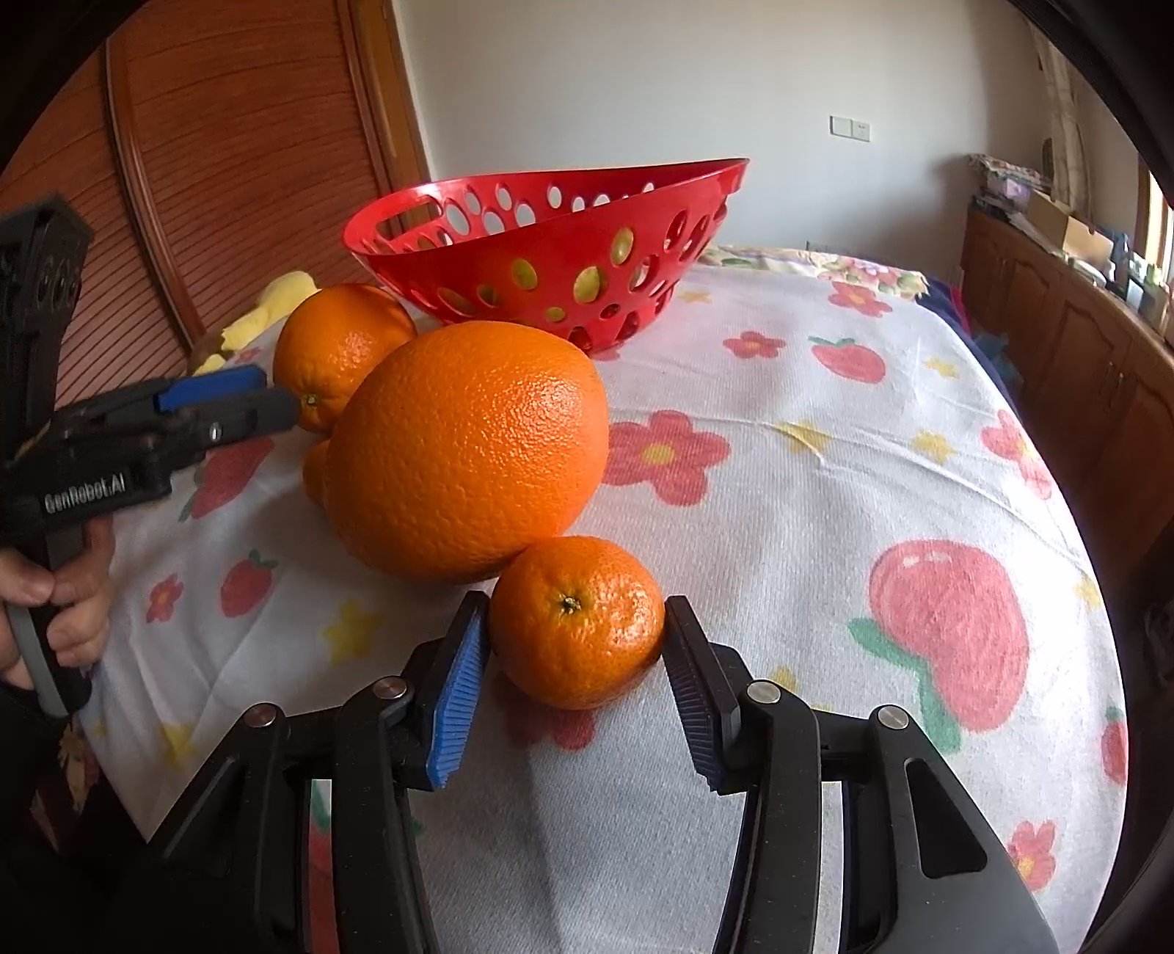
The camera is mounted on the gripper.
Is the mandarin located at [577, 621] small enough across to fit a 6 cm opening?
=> Yes.
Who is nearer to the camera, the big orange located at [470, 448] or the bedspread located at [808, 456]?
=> That's the big orange.
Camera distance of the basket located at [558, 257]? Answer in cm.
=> Roughly 16.4 cm from the viewpoint.
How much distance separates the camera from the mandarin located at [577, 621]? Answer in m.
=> Its depth is about 0.096 m.
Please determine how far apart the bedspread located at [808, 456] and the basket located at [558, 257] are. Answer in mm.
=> Roughly 130 mm in a straight line.
